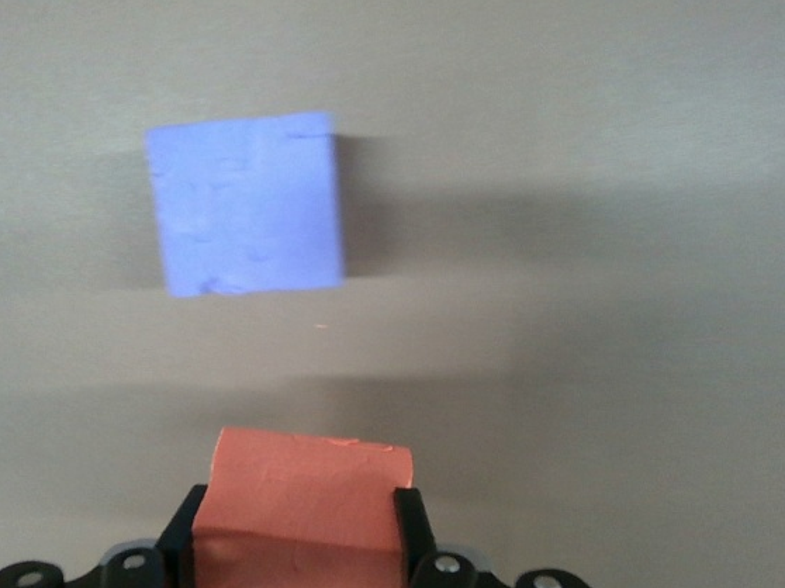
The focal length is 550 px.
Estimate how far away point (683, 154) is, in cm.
23.6
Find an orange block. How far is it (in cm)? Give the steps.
Location: (298, 561)
Edge pixels: (194, 542), (401, 564)
Size in pixels = √((401 − 194)² + (564 − 542)²) = 208 px
Actual size ≈ 4.9 cm
Depth = focal length × actual size ÷ size in pixels = 550 × 4.9 ÷ 208 = 13.0 cm
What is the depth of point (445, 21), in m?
0.224
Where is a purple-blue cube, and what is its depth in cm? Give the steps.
Location: (245, 189)
Edge pixels: (157, 214), (336, 198)
Size in pixels = √((336 − 157)² + (214 − 198)²) = 180 px
Actual size ≈ 6.1 cm
Depth = focal length × actual size ÷ size in pixels = 550 × 6.1 ÷ 180 = 18.6 cm
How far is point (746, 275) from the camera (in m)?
0.249
